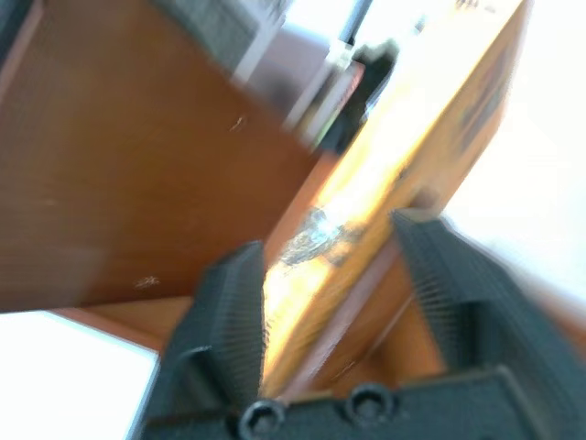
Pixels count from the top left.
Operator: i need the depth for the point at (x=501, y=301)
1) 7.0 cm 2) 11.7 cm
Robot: 1)
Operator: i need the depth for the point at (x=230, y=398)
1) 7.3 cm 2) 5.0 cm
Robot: 1)
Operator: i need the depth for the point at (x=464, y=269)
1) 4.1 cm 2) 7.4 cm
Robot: 2)
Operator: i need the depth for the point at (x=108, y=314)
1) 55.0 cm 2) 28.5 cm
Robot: 2)
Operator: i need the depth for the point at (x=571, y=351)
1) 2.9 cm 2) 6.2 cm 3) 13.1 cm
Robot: 2)
